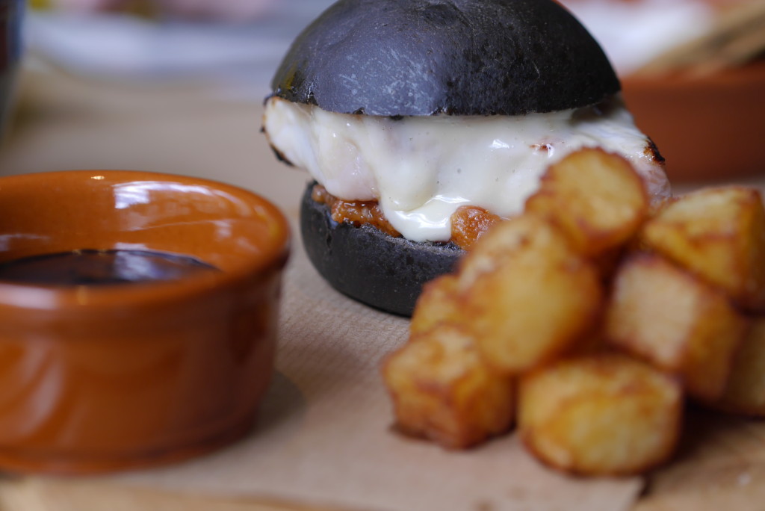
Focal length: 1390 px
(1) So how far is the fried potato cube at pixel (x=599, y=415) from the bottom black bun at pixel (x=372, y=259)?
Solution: 4.1 in
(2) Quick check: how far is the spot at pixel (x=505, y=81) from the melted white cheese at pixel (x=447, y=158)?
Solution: 1.0 in
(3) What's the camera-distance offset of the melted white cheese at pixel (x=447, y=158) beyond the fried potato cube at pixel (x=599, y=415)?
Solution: 2.9 in
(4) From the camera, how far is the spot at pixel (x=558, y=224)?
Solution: 11.1 in
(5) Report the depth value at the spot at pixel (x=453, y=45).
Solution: 13.5 in
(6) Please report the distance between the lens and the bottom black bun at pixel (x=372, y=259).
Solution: 14.2 in
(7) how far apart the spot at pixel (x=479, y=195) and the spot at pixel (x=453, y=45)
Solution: 1.5 in
